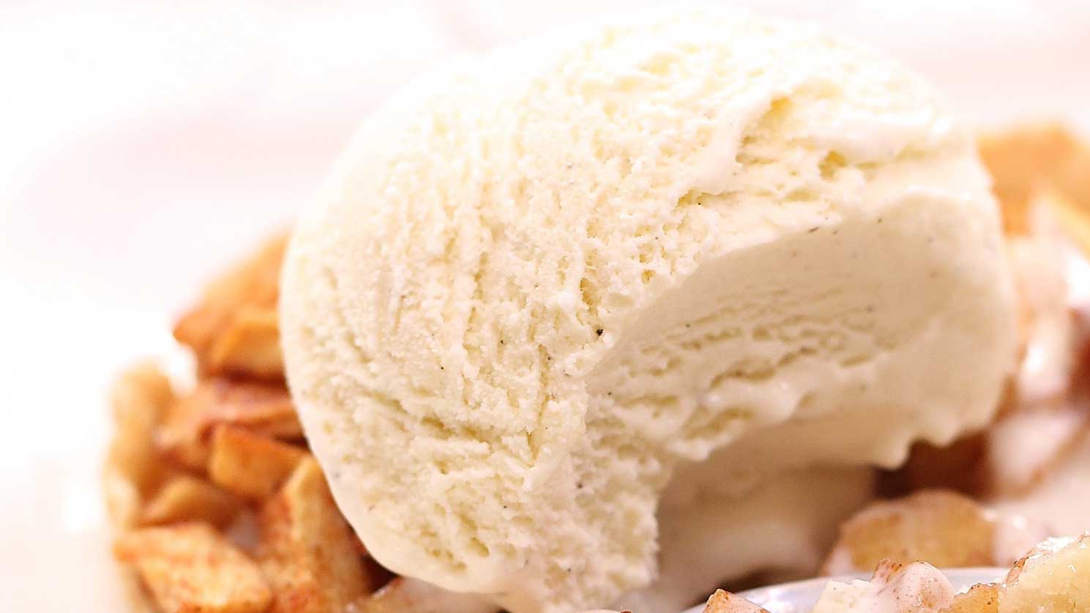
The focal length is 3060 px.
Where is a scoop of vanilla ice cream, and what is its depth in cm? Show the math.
Location: (634, 296)
Opposite edges: (299, 406), (985, 180)
Size in the image = √((985 − 299)² + (406 − 180)²) = 722 px
Physical size ≈ 5.8 cm
Depth = focal length × physical size ÷ size in the image = 3060 × 5.8 ÷ 722 = 24.6 cm
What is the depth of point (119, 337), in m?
0.307
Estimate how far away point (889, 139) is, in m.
0.248
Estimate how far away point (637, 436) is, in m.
0.250
